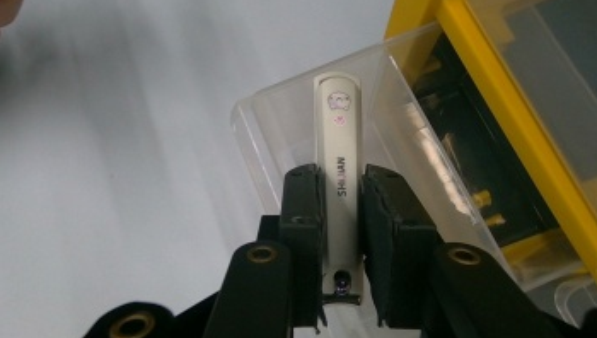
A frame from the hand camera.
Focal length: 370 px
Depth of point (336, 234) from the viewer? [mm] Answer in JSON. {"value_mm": 89}
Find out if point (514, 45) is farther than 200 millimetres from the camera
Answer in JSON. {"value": false}
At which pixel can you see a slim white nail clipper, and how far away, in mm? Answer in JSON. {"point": [340, 145], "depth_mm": 90}
